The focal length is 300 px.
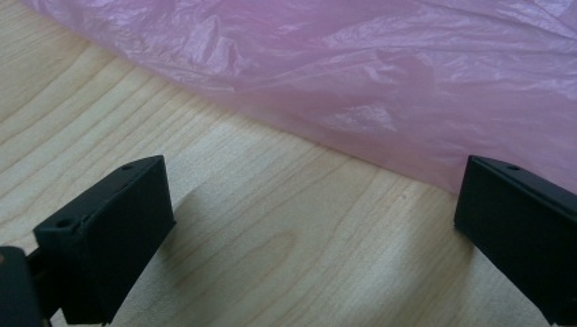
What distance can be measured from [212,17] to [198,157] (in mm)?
71

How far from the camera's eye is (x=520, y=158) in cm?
10.5

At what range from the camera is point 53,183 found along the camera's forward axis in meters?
0.102

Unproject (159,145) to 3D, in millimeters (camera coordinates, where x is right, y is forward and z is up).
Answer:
(-47, 108, 7)

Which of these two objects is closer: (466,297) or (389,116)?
(466,297)

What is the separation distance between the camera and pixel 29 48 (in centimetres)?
12.6

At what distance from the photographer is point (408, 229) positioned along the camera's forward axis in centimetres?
9.6

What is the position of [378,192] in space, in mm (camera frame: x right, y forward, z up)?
(32, 101, -10)

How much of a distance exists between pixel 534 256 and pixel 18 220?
148mm

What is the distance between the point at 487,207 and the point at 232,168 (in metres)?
0.078

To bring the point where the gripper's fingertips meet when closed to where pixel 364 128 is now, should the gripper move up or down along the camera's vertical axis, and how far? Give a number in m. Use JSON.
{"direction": "up", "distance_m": 0.020}

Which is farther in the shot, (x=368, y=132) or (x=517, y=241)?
(x=368, y=132)

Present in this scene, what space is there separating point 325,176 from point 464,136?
5.5cm

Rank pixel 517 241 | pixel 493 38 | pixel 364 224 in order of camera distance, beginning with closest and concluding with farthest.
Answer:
pixel 517 241 → pixel 364 224 → pixel 493 38

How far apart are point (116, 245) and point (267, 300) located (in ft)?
0.151

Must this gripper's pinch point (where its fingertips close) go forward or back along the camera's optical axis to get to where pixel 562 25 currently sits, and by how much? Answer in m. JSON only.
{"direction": "forward", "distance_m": 0.019}

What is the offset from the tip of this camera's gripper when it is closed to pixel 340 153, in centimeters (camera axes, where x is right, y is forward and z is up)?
(0.9, -0.5, 1.0)

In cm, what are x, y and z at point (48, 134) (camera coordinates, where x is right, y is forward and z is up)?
(-9.0, 11.0, 1.1)

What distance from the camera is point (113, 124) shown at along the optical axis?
0.366ft

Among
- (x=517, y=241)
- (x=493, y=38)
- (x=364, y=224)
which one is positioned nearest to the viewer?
(x=517, y=241)

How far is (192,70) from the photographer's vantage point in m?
0.122

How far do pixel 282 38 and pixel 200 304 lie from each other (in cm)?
10.8

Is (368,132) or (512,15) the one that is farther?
(512,15)

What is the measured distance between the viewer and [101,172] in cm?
10.4

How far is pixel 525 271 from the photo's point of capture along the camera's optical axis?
6.7 centimetres

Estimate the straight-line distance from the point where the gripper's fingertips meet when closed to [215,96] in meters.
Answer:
0.051

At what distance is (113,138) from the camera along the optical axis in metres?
0.109
